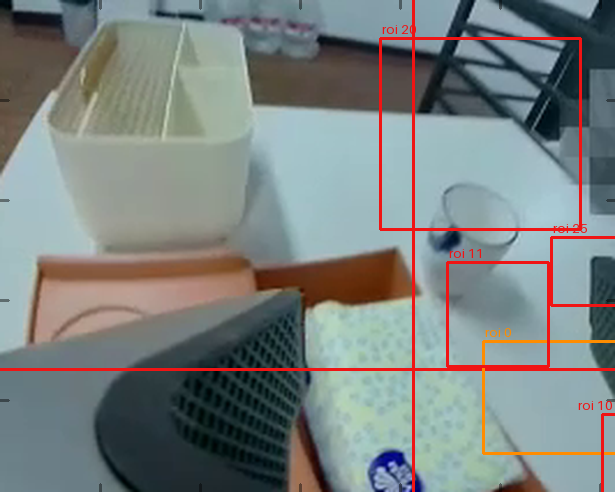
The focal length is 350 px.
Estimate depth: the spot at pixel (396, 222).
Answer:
Approx. 0.397 m.
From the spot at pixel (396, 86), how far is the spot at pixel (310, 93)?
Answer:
Approx. 0.622 m.
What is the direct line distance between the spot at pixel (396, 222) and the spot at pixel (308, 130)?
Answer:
Approx. 0.185 m.
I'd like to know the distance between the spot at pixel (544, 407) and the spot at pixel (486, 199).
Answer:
Approx. 0.205 m.
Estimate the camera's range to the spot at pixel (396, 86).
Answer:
Approx. 2.058 m.
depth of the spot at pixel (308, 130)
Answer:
Approx. 0.477 m.
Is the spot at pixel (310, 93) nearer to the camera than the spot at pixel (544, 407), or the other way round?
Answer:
The spot at pixel (544, 407).
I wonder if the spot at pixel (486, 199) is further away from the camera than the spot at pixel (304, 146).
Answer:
No.
